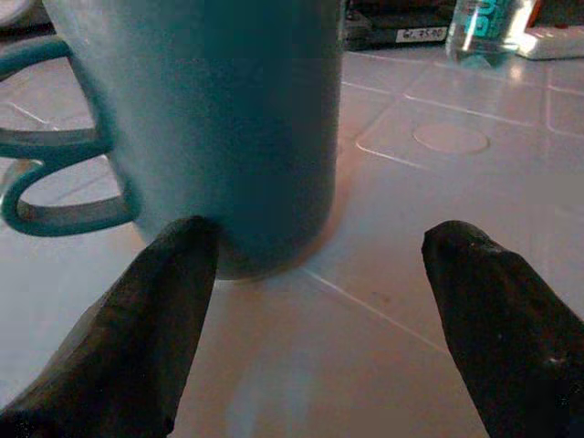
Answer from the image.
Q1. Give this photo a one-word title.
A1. Mug

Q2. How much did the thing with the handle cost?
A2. I can't tell from a photo.

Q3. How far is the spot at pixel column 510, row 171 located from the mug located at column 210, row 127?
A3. Approx. 16.8 centimeters

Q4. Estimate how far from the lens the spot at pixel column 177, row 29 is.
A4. Approx. 7.6 centimeters

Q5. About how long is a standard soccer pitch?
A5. About 105 metres

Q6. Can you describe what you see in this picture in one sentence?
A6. A large teal mug stands on a pale surface with light lines, with my two dark gripper fingers in the foreground and a clear bottle among other items in the background.

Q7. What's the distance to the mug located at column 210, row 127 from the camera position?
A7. Approx. 9.1 centimeters

